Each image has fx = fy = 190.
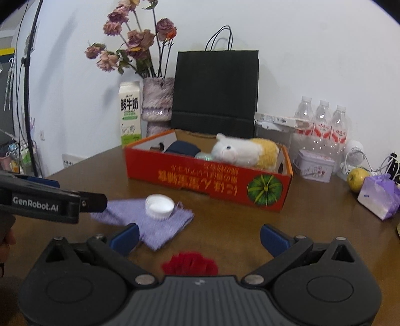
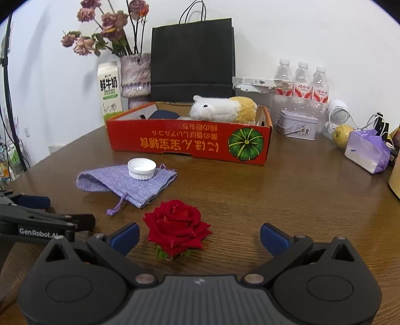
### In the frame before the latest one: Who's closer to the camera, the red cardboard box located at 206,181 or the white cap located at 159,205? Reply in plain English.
Depth-wise, of the red cardboard box located at 206,181 and the white cap located at 159,205, the nearer is the white cap.

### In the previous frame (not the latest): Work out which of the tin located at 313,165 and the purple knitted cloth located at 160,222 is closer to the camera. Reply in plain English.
Of the tin located at 313,165 and the purple knitted cloth located at 160,222, nearest the camera position is the purple knitted cloth.

